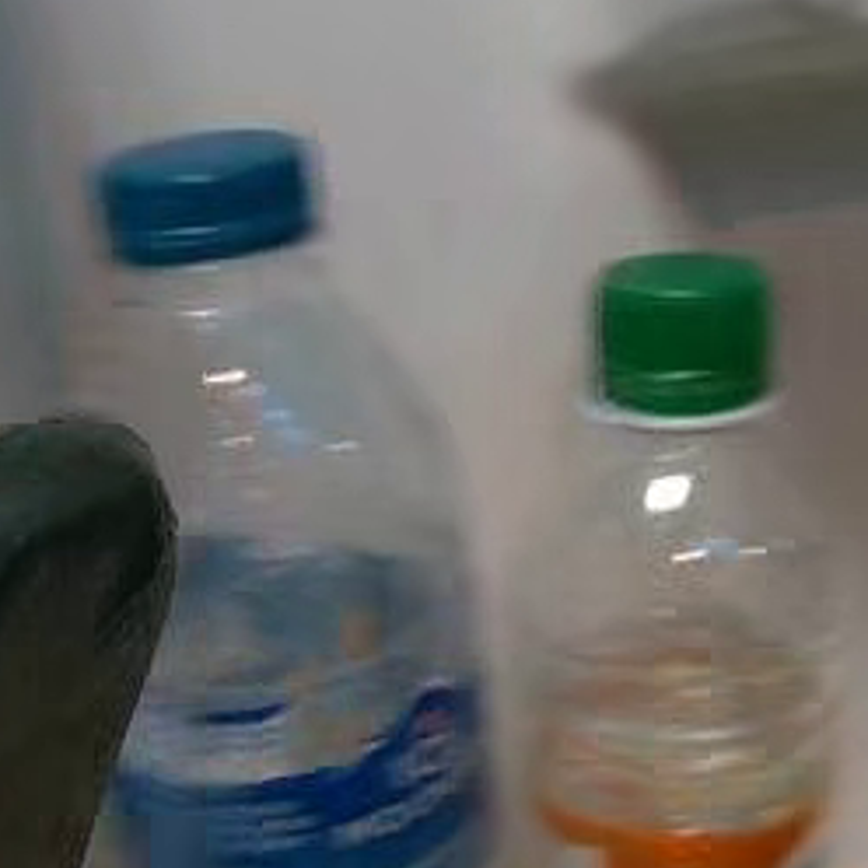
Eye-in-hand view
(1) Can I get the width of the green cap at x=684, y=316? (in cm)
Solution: 2.7 cm.
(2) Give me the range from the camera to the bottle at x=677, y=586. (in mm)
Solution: 239 mm.
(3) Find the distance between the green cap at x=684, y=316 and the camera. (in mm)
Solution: 221 mm.
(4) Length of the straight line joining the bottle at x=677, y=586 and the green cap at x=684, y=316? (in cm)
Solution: 4.8 cm.
